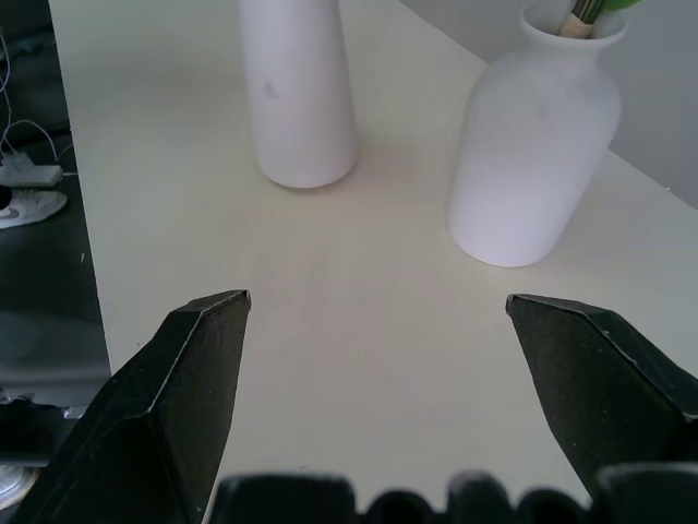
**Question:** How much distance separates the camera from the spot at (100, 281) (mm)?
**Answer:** 280 millimeters

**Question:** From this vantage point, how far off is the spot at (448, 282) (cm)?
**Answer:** 27.8 centimeters

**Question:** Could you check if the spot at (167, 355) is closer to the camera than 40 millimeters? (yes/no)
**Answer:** No

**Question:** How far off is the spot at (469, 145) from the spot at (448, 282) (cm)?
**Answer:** 8.6 centimeters

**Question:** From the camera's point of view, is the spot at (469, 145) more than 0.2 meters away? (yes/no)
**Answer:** Yes

